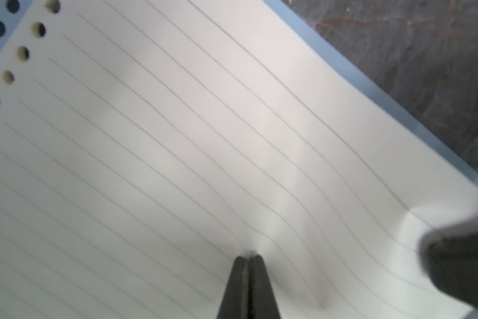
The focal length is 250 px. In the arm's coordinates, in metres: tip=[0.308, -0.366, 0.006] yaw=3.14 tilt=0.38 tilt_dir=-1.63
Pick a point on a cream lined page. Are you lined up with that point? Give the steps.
Cream lined page: at (166, 130)
Going straight down, the gripper lands at: (249, 264)
Error right in the picture ≈ -0.030 m
Error up in the picture ≈ 0.049 m
Picture right, in the arm's axes = (cos(yaw), sin(yaw)) = (cos(3.14), sin(3.14)) = (-1.000, 0.002)
Picture up, in the arm's axes = (-sin(yaw), cos(yaw)) = (-0.002, -1.000)
Move = error right · picture right + error up · picture up = -0.030 · (-1.000, 0.002) + 0.049 · (-0.002, -1.000) = (0.030, -0.049) m
Target = tip + move = (0.308, -0.366) + (0.030, -0.049) = (0.338, -0.415) m
Distance to move = √(0.030² + (-0.049)²) = 0.057 m
Lined up (within 0.02 m)? 0.057 ≥ 0.02, so no
